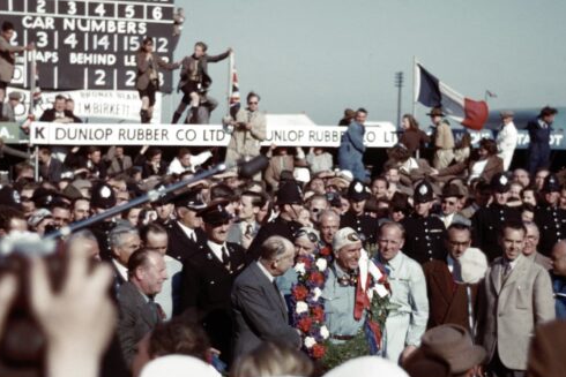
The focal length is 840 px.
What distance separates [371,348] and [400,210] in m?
4.33

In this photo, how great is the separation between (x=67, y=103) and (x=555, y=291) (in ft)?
40.8

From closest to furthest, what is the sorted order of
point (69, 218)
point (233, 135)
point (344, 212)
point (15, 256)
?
1. point (15, 256)
2. point (69, 218)
3. point (344, 212)
4. point (233, 135)

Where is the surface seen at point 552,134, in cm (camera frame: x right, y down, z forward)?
(740, -149, 2280)

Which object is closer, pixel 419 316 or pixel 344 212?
pixel 419 316

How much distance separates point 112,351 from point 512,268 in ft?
16.0

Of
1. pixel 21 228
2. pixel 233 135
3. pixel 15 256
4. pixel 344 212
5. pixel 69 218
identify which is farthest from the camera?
pixel 233 135

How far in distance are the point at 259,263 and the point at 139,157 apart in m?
11.2

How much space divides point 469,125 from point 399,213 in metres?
9.35

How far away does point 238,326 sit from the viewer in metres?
6.37

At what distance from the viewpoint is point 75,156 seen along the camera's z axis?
54.3 ft

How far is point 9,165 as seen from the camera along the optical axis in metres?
17.0

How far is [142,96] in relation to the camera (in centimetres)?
2010

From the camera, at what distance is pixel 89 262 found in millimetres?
1659

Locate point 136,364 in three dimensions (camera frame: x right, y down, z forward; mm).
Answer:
(-651, 788, 3763)

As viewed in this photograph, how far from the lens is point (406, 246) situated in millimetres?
9744

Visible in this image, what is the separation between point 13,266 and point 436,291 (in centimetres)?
627

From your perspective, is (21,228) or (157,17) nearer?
(21,228)

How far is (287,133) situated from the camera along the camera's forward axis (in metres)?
17.8

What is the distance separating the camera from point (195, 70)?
18.9m

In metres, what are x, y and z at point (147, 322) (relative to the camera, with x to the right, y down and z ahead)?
(-0.89, 0.88, 5.57)

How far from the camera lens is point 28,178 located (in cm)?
1290

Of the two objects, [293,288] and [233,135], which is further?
[233,135]
